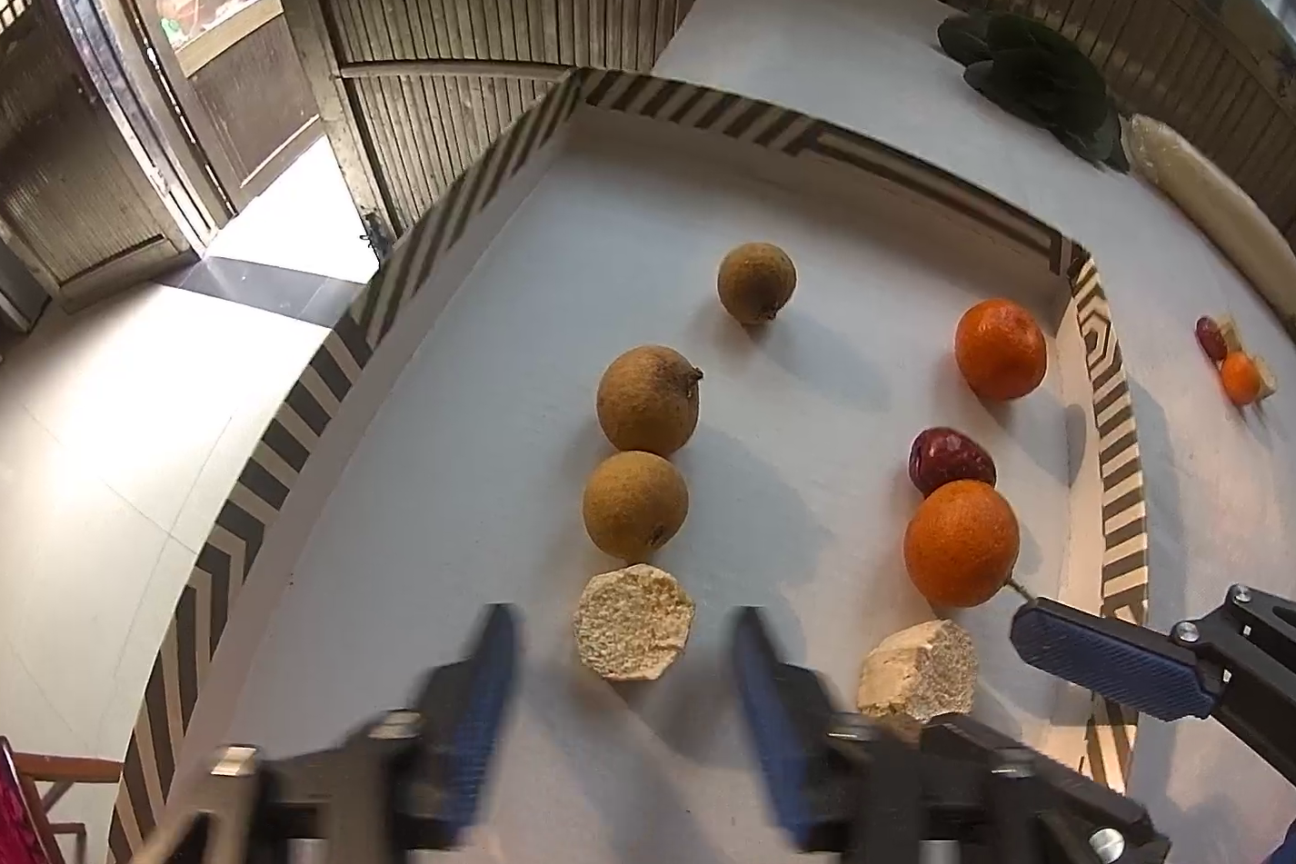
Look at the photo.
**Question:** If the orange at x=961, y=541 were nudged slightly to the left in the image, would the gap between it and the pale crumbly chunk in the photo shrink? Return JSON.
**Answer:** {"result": "yes"}

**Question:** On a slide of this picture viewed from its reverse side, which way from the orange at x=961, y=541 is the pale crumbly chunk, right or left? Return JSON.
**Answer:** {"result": "right"}

